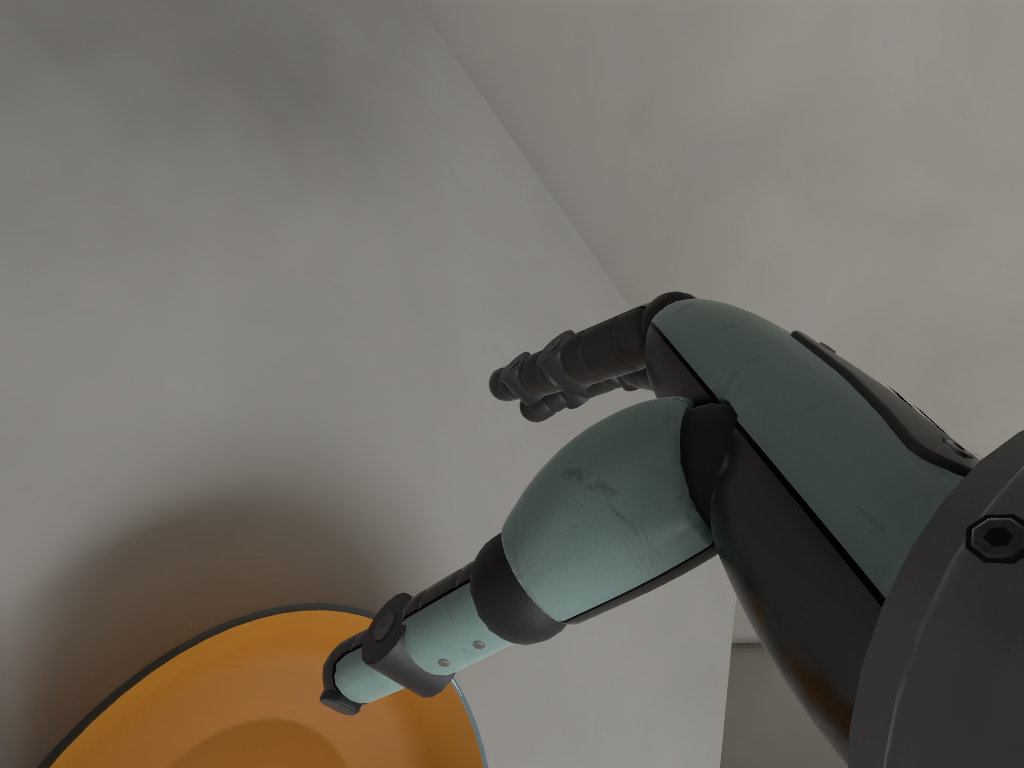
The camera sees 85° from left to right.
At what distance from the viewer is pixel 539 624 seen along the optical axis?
0.088 meters

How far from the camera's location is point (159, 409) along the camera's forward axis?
0.254m

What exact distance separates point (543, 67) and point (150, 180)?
2.325 ft

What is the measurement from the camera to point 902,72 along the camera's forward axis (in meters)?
0.691

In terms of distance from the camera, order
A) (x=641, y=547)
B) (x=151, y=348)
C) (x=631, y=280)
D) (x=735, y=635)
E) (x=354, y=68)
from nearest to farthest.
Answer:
(x=641, y=547)
(x=151, y=348)
(x=354, y=68)
(x=631, y=280)
(x=735, y=635)

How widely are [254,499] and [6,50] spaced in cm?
23.7

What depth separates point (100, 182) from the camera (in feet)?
0.879

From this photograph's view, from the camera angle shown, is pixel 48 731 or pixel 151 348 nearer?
pixel 48 731

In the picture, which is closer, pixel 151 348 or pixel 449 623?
pixel 449 623

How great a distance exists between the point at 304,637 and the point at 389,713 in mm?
63

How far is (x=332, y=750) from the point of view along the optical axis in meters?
0.253

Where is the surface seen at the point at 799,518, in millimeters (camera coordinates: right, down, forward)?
(30, 14, 59)

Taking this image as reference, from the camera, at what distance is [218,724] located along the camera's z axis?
0.738 ft

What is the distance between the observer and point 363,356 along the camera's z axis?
345 millimetres

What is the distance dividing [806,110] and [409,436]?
732mm

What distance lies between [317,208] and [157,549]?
8.69 inches

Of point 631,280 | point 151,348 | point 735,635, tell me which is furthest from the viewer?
point 735,635

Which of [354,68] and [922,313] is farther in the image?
[922,313]

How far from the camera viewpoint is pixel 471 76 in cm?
88.8

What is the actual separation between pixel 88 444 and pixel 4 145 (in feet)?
0.456

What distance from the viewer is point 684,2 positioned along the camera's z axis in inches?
28.71

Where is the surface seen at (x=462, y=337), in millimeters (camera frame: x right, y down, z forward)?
(-37, -35, 415)

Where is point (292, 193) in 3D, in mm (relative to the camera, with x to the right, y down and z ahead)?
(-137, -119, 347)
